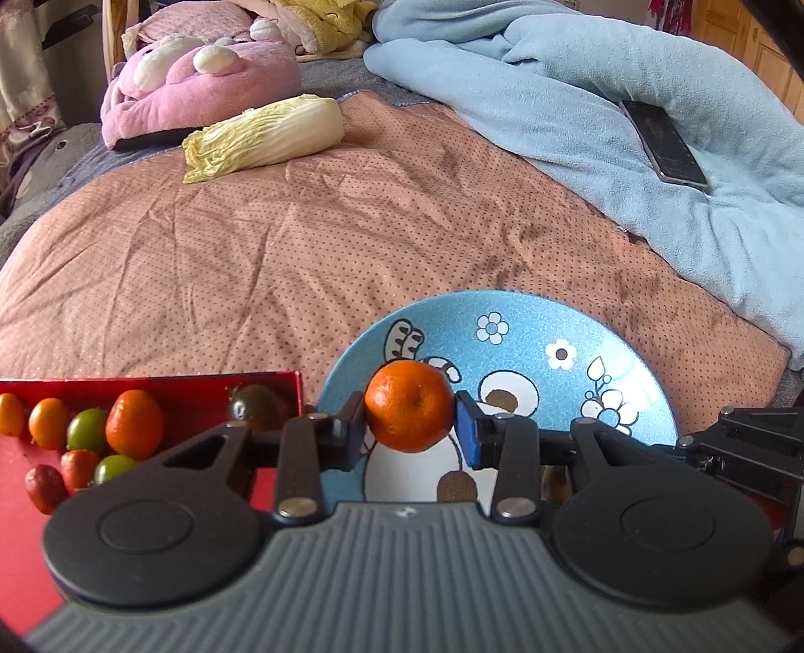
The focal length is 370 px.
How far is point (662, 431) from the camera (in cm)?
17.1
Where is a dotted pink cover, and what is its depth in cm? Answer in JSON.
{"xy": [312, 241], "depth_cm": 30.5}
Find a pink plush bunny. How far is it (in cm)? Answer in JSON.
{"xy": [200, 81], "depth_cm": 40.7}
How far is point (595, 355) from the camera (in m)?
0.225
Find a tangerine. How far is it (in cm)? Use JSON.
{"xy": [408, 406], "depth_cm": 13.6}
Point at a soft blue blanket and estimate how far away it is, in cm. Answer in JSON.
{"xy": [577, 75], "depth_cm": 41.1}
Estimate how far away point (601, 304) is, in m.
0.260
